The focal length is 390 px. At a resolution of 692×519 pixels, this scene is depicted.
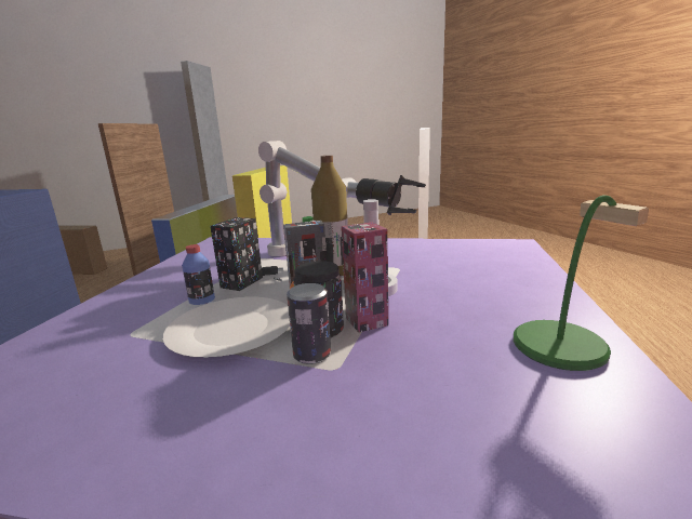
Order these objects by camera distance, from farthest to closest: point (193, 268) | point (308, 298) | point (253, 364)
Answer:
point (193, 268), point (253, 364), point (308, 298)

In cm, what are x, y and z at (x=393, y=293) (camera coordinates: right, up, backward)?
(10.9, -7.9, -89.6)

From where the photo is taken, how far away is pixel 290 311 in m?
0.624

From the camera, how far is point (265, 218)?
2.184 m

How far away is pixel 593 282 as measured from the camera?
245.0 cm

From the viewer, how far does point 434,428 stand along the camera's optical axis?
49.4 centimetres

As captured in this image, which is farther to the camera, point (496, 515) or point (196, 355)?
point (196, 355)

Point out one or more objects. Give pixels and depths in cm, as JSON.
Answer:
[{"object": "can", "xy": [309, 322], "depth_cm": 61.5}, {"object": "box", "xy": [237, 253], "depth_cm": 93.9}, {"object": "bottle", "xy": [330, 208], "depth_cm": 93.6}]

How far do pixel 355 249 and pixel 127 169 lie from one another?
232.1cm

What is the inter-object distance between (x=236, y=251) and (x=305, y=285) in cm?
35.4

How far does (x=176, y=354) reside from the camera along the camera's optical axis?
2.277 ft

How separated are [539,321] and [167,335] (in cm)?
69.4

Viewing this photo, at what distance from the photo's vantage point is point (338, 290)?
70.6cm

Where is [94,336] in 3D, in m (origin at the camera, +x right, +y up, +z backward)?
(-0.501, -0.154, -0.771)

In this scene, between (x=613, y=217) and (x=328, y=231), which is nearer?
(x=613, y=217)

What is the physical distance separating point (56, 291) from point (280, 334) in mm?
1505

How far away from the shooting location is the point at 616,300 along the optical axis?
220.2cm

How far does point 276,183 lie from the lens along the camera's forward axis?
3.783 feet
